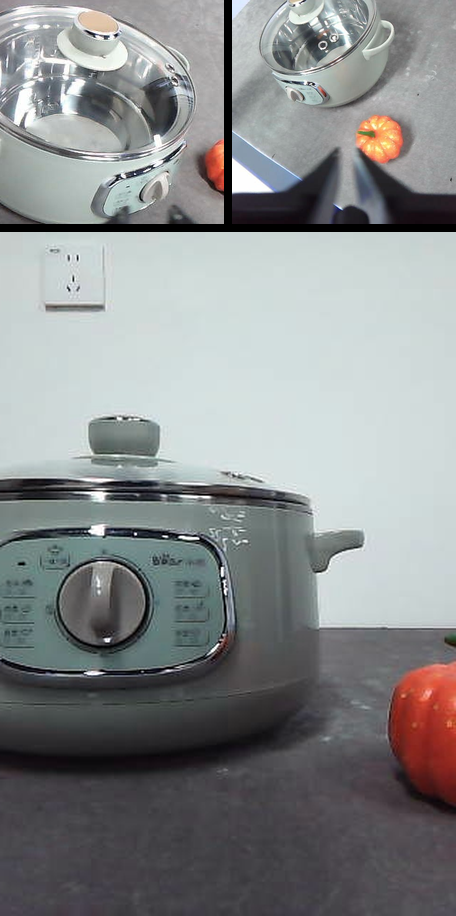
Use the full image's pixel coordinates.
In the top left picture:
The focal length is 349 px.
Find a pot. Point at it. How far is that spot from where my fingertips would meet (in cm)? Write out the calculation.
Where the fingertips would meet: pixel (149, 217), depth ≈ 13.3 cm
Pot: pixel (29, 178), depth ≈ 31.7 cm
Ahead = object depth − fingertip depth = 31.7 − 13.3 = 18.4 cm
Right of the fingertips ≈ -10.9 cm
Down from the fingertips ≈ 0.2 cm
Distance = √(ahead² + right² + down²) = √(18.4² + (-10.9)² + 0.2²) = 21.4 cm
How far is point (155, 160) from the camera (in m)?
0.331
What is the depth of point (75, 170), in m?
0.299
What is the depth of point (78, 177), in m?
0.306
